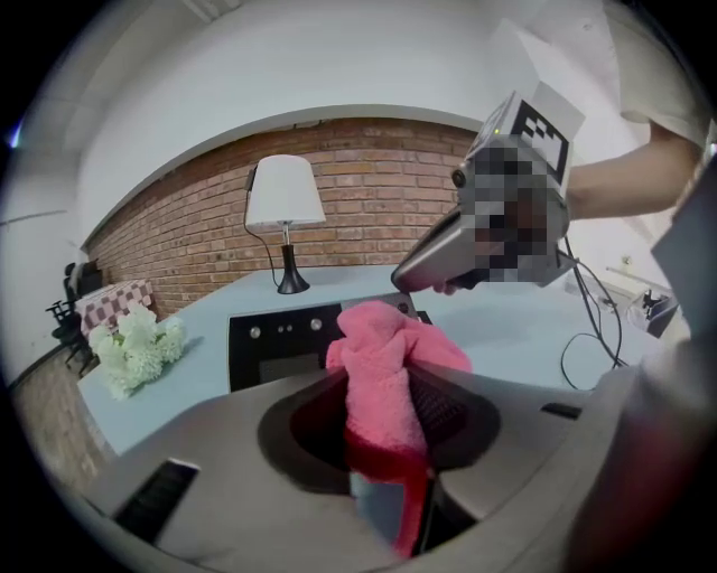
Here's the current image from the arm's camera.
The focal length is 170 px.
**Farther one, point column 337, row 212 or point column 403, row 285? Format: JSON**
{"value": "point column 337, row 212"}

**What's the z-distance of point column 359, row 144 from the camera, in m? Format: JSON**
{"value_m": 0.611}

**Please verify whether the lens is less than 0.05 metres from point column 500, row 176. Format: JSON**
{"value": false}

**How much distance lies between point column 500, row 176 and point column 403, row 285, point to point, in m? Format: JSON**
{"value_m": 0.114}

**Between point column 382, row 329 and point column 411, row 135, what's the distance, in m? Format: JSON**
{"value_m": 0.864}

**Say how far point column 347, row 263 is from point column 337, row 212. Answer in m. Format: JSON**
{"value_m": 0.233}

**Okay, point column 347, row 263 versus point column 382, row 329: which one's closer to the camera? Format: JSON**
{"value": "point column 382, row 329"}

